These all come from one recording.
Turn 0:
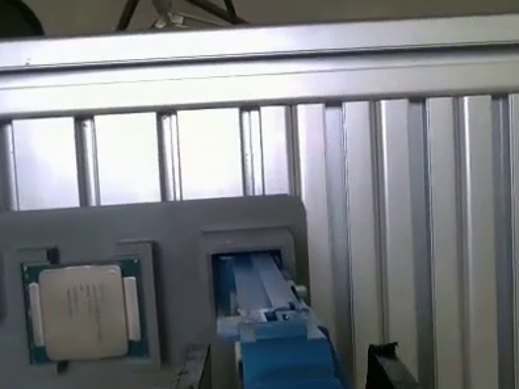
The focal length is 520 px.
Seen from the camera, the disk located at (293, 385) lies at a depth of one hundred sixteen millimetres.
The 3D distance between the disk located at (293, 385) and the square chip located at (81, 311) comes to one hundred forty millimetres.
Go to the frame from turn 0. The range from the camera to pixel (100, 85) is two hundred forty-five millimetres.
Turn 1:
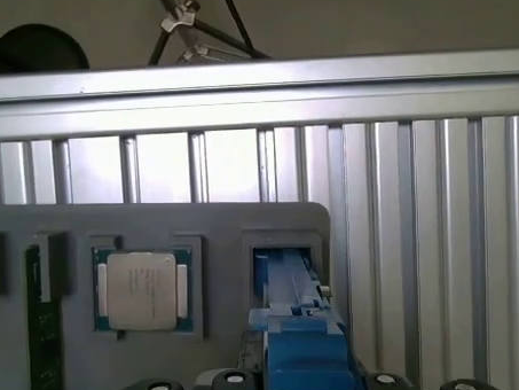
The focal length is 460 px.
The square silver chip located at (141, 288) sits two hundred forty millimetres from the camera.
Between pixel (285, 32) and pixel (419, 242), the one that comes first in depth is pixel (419, 242).
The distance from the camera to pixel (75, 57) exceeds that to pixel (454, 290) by seven hundred forty-eight millimetres.
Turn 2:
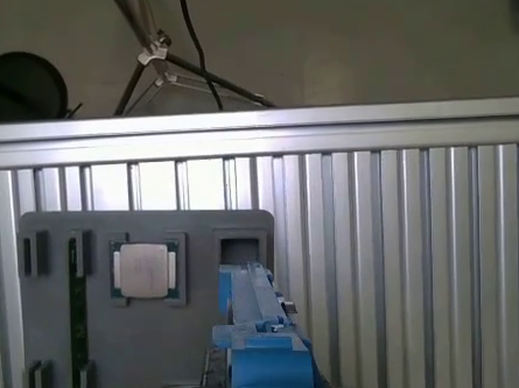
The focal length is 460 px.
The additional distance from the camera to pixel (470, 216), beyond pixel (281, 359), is two hundred eighty-five millimetres.
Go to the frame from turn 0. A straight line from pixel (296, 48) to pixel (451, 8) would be nine hundred thirty-two millimetres long.
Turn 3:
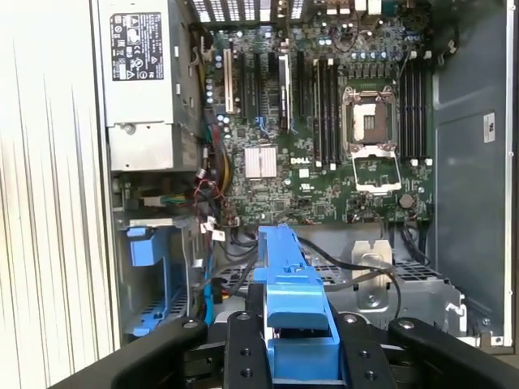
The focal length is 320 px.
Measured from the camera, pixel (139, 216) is three hundred fifty millimetres away.
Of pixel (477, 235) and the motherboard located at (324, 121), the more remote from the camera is the motherboard located at (324, 121).
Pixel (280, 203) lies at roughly four hundred sixty-eight millimetres from the camera.
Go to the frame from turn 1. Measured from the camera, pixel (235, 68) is two hundred sixty-three millimetres away.
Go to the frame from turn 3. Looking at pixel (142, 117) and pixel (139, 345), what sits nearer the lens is pixel (139, 345).
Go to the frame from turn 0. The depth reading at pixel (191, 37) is two hundred forty-seven millimetres.
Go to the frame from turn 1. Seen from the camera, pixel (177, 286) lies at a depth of two hundred forty-two millimetres.
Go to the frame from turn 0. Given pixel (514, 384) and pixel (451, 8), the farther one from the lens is pixel (451, 8).
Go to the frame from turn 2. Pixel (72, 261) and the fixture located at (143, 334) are eighty-two millimetres apart.
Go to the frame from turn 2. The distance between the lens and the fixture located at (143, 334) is three hundred sixty millimetres.
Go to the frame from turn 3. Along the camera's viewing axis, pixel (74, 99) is four hundred eighty-four millimetres out.
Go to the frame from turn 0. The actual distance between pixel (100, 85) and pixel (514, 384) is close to two hundred forty-eight millimetres.
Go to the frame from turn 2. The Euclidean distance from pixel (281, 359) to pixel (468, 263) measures three hundred twenty-six millimetres.
